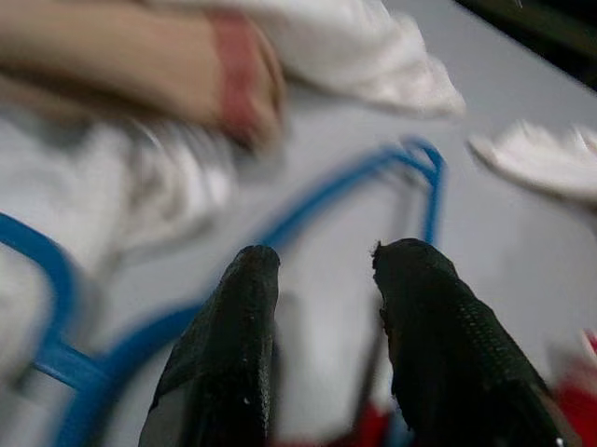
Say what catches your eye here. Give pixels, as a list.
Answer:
- blurred blue hanger (357, 172)

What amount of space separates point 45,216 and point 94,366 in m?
0.054

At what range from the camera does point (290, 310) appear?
14.2cm

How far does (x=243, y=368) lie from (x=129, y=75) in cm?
10.3

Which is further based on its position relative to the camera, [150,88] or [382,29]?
[382,29]

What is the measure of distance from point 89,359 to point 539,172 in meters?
0.292

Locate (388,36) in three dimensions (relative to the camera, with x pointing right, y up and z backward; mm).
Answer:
(65, 132, -266)

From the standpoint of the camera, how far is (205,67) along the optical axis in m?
0.135

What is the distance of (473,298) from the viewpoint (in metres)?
0.070

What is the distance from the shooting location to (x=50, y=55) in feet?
0.365

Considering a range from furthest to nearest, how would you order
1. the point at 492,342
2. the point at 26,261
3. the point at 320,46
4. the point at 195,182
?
1. the point at 320,46
2. the point at 195,182
3. the point at 26,261
4. the point at 492,342

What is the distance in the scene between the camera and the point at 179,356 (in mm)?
67

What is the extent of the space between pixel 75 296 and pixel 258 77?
0.336 ft

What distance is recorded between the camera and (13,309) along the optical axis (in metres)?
0.103

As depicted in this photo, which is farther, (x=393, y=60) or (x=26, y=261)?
(x=393, y=60)

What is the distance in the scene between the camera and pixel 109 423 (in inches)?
3.88

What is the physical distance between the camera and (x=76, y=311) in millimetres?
110

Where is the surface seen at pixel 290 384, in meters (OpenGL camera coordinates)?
(-0.002, -0.054, -0.125)
